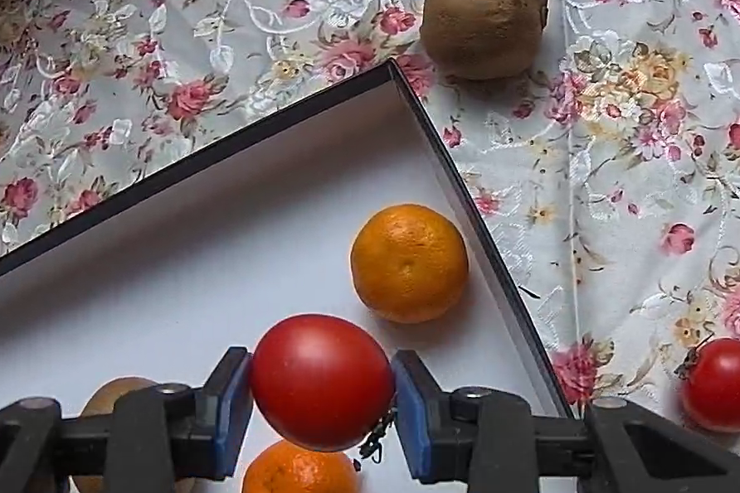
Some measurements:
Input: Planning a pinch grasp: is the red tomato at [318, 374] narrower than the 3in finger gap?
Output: Yep
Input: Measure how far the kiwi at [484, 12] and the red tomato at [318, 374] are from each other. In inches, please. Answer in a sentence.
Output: The real-world distance between the kiwi at [484, 12] and the red tomato at [318, 374] is approximately 6.4in.
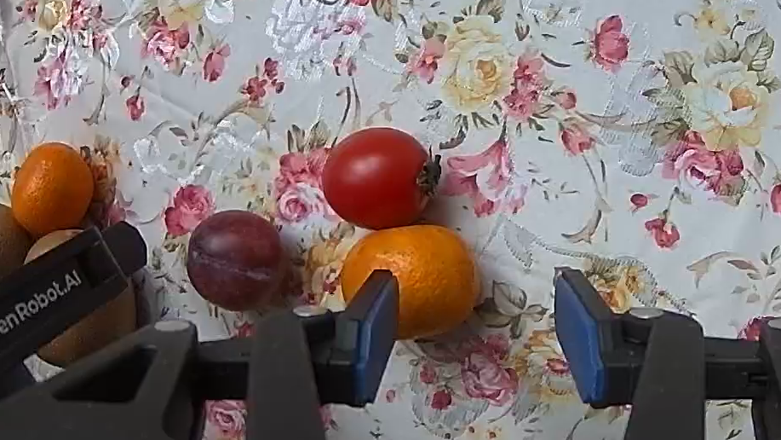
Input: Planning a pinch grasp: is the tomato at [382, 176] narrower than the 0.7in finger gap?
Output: Nope
